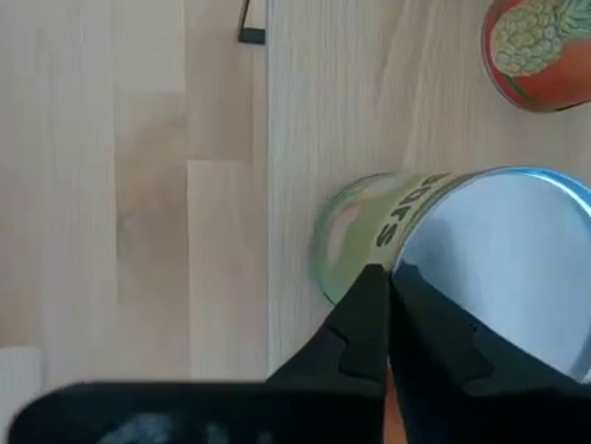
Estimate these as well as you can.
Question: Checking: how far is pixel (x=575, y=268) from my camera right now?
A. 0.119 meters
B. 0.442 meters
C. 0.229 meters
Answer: A

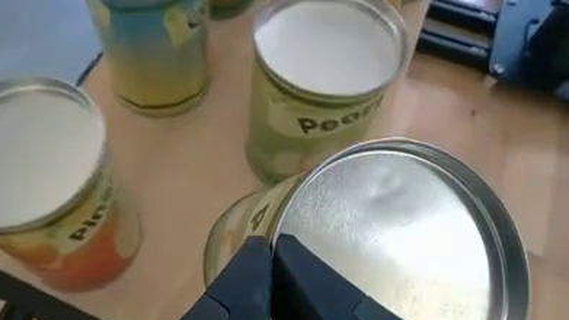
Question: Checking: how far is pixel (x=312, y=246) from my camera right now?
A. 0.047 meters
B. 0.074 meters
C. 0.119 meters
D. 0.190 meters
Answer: C

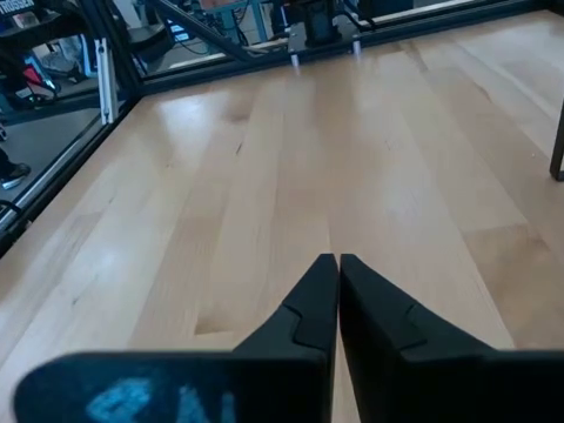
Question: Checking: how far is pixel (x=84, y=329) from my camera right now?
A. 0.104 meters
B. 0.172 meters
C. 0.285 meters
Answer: C

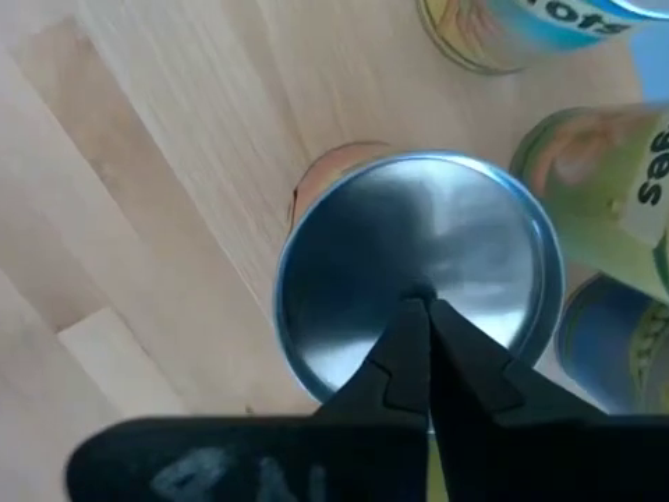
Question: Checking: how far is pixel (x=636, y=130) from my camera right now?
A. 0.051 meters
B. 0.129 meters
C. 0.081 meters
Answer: B

